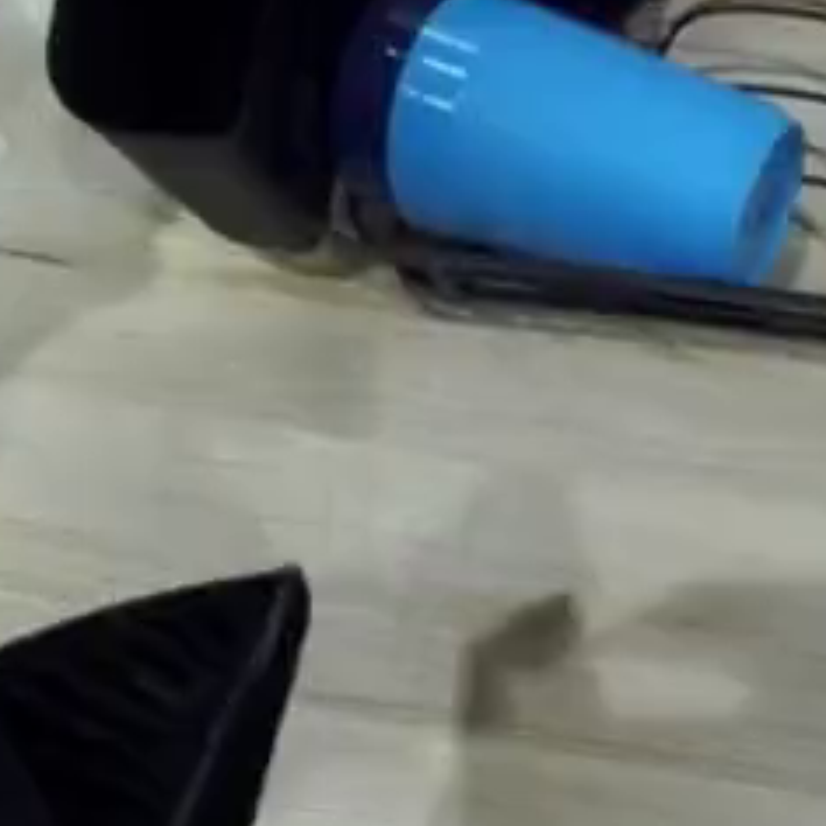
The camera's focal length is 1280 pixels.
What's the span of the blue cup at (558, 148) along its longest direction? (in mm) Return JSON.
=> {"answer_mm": 133}
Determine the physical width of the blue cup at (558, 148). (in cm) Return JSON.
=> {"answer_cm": 6.2}
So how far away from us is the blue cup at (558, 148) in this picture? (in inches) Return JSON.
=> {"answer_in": 13.7}
